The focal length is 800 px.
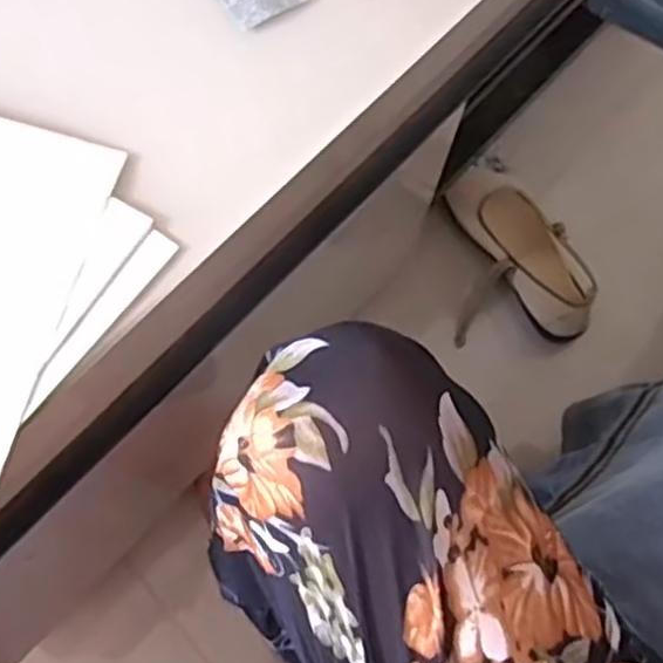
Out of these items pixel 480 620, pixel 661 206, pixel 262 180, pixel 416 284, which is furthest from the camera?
pixel 661 206

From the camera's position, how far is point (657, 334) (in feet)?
3.313

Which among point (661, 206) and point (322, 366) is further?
point (661, 206)

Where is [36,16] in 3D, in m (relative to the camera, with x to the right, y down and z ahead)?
(-0.143, -0.152, 0.387)

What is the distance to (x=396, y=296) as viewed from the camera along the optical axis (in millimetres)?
801

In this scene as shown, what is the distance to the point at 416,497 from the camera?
292 millimetres

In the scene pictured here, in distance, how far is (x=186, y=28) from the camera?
38.8cm

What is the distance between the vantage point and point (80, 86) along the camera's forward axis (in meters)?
0.372

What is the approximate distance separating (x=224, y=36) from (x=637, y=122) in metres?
0.651

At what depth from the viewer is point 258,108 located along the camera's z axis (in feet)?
1.225

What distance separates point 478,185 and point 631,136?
22.3cm

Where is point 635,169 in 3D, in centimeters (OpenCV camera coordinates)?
(35.3, -18.8, 93.5)

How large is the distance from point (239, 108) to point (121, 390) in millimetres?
150

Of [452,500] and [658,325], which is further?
[658,325]

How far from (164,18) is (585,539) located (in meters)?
0.342

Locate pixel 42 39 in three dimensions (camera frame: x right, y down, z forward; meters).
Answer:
(-0.139, -0.140, 0.383)

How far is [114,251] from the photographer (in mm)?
339

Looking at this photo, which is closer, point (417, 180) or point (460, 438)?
point (460, 438)

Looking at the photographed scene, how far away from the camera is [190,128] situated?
0.368 m

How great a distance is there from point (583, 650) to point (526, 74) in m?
0.629

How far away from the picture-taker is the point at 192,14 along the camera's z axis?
391mm

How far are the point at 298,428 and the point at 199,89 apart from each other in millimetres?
176

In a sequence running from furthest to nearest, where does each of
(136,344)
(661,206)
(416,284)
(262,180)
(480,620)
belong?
(661,206), (416,284), (136,344), (262,180), (480,620)
